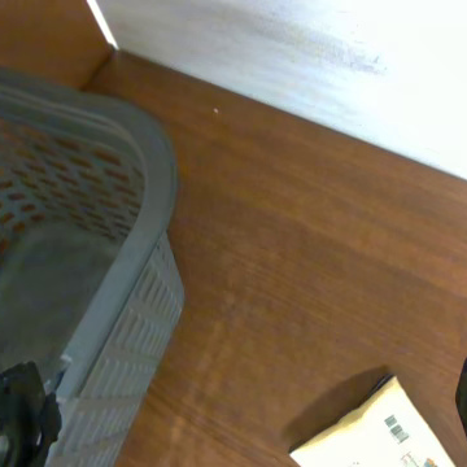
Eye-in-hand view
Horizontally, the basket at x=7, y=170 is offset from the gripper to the left.
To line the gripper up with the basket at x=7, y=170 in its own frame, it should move 25.5 cm left and 5.8 cm down.
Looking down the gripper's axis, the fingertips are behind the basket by 34.4 cm.
